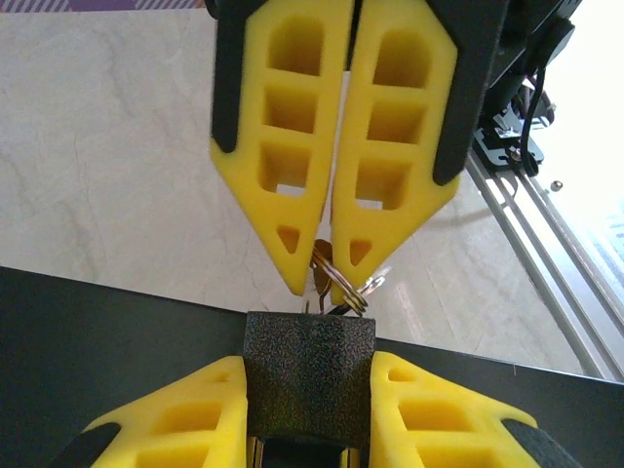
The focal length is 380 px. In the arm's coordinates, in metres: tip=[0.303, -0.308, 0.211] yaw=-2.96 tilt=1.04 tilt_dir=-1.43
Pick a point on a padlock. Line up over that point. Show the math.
Padlock: at (309, 366)
Spot straight below the gripper: (309, 380)
Error right in the image ≈ -0.001 m
Error up in the image ≈ 0.000 m
Image right, in the arm's axes = (cos(yaw), sin(yaw)) = (cos(-2.96), sin(-2.96)) = (-0.984, -0.181)
Image up, in the arm's axes = (-sin(yaw), cos(yaw)) = (0.181, -0.984)
Move = error right * image right + error up * image up = -0.001 * (-0.984, -0.181) + 0.000 * (0.181, -0.984) = (0.001, 0.000) m
Goal = tip + move = (0.303, -0.308) + (0.001, 0.000) = (0.304, -0.308) m
Length of the move = sqrt(0.001^2 + 0.000^2) = 0.001 m
Lined up already (within 0.02 m)? 0.001 < 0.02, so yes
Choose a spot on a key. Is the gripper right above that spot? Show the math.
Key: at (321, 281)
Spot straight below the gripper: (309, 380)
Error right in the image ≈ 0.001 m
Error up in the image ≈ 0.018 m
Image right, in the arm's axes = (cos(yaw), sin(yaw)) = (cos(-2.96), sin(-2.96)) = (-0.984, -0.181)
Image up, in the arm's axes = (-sin(yaw), cos(yaw)) = (0.181, -0.984)
Move = error right * image right + error up * image up = 0.001 * (-0.984, -0.181) + 0.018 * (0.181, -0.984) = (0.002, -0.018) m
Goal = tip + move = (0.303, -0.308) + (0.002, -0.018) = (0.305, -0.326) m
Length of the move = sqrt(0.002^2 + (-0.018)^2) = 0.018 m
Lined up (within 0.02 m)? 0.018 < 0.02, so yes
